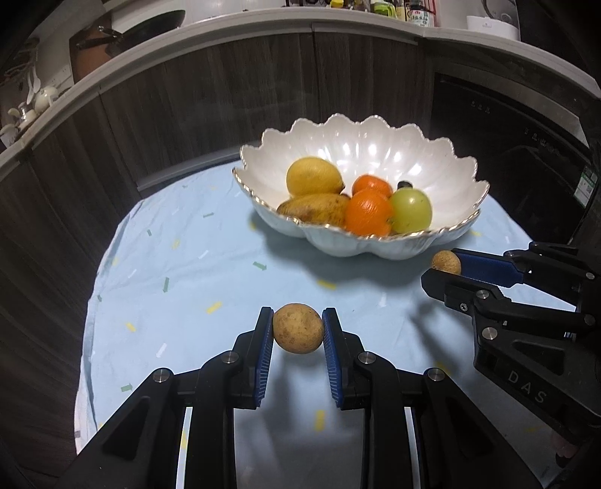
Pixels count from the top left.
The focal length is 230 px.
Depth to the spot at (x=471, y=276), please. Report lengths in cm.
12.2
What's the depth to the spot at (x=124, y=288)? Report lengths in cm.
20.3
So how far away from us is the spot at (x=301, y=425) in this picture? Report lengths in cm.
12.0
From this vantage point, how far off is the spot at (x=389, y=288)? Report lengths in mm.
187
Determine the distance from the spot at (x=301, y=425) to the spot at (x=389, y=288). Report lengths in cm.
13.0
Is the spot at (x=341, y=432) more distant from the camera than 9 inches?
no
